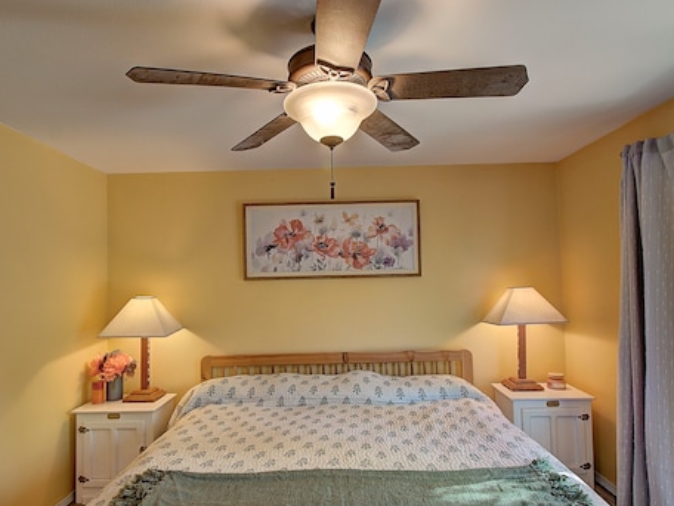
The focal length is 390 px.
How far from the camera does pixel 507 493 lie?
1492 millimetres

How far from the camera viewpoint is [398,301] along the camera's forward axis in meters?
3.27

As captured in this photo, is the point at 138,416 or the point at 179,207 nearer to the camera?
the point at 138,416

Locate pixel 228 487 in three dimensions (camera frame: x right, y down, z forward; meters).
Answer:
(-0.46, 1.00, 1.59)

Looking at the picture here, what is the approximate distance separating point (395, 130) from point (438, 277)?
179cm

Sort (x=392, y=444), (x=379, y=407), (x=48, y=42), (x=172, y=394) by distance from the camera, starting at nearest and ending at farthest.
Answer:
1. (x=48, y=42)
2. (x=392, y=444)
3. (x=379, y=407)
4. (x=172, y=394)

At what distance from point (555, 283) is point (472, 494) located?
2336 mm

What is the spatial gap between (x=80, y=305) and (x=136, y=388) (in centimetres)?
80

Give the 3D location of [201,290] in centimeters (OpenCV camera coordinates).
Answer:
(-115, 33, 328)

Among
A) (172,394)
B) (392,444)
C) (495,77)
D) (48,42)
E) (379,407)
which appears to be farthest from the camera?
(172,394)

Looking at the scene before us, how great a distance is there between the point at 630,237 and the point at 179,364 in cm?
335

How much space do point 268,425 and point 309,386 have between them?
20.8 inches

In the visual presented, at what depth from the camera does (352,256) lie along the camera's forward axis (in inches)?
130

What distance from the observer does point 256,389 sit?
2799 mm

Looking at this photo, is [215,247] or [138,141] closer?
[138,141]

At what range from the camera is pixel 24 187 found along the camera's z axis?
2.49m

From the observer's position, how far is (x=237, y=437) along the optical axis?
216 cm

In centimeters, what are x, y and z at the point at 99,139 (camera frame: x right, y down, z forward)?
(-158, -74, 262)

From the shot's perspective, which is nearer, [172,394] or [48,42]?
[48,42]

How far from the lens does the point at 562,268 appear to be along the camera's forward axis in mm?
3279

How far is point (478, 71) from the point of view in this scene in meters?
1.34

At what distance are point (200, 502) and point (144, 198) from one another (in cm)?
260

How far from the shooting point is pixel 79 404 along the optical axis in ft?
9.41
